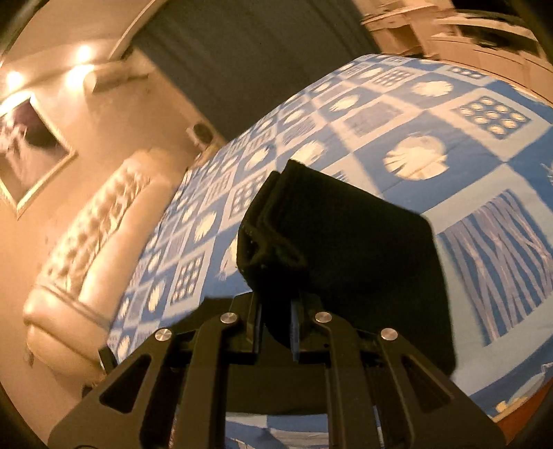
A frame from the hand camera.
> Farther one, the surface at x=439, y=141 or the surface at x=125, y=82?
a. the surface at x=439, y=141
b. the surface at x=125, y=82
b
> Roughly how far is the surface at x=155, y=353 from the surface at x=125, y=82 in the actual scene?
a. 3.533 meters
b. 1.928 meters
a
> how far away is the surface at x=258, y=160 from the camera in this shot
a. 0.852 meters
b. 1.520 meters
a
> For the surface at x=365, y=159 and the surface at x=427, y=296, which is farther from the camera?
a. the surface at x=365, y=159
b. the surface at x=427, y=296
a
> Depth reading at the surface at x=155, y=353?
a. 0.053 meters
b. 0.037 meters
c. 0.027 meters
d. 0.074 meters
a
